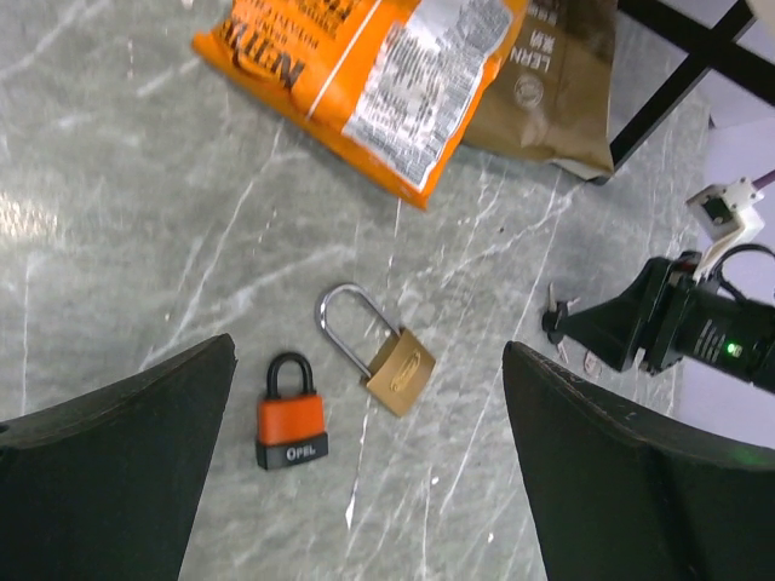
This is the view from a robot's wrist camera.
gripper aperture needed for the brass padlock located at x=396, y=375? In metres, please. About 0.044 metres.
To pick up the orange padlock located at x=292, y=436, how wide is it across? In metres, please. I'd say 0.043 metres.
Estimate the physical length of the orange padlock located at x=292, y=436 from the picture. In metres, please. Best guess, 0.071 metres.
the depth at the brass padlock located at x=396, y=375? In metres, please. About 0.361 metres from the camera.
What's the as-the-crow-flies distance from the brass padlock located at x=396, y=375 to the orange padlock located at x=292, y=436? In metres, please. Close to 0.094 metres.
